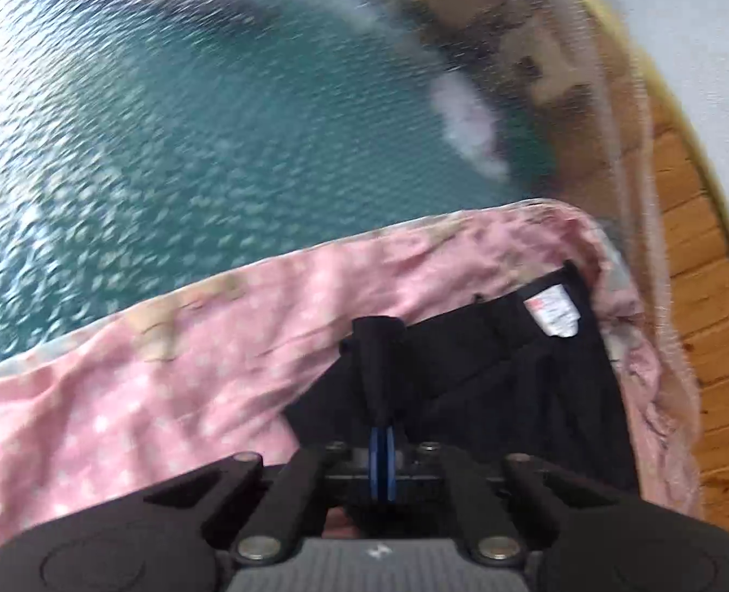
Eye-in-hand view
Depth estimate for the surface at 309,354, please. [centimetres] Reply in plain English. The surface at 309,354 appears at a camera distance of 19.9 cm.
Could you check which is nearer to the camera, the surface at 220,326 or the surface at 565,547? Reply in plain English. In the depth comparison of the surface at 220,326 and the surface at 565,547, the closer one is the surface at 565,547.
How far do you reckon the surface at 81,153 is from the surface at 133,425 (centimetres)? Reply in plain English. The vector from the surface at 81,153 to the surface at 133,425 has a length of 14.3 cm.
The surface at 133,425 vs the surface at 198,114, which is nearer the lens? Reply in plain English. Comparing the surface at 133,425 and the surface at 198,114, the smaller distance from the camera belongs to the surface at 133,425.
From the camera, how far is the surface at 81,153 (centimetres)? Reply in plain English. The estimated depth of the surface at 81,153 from the camera is 16.6 cm.
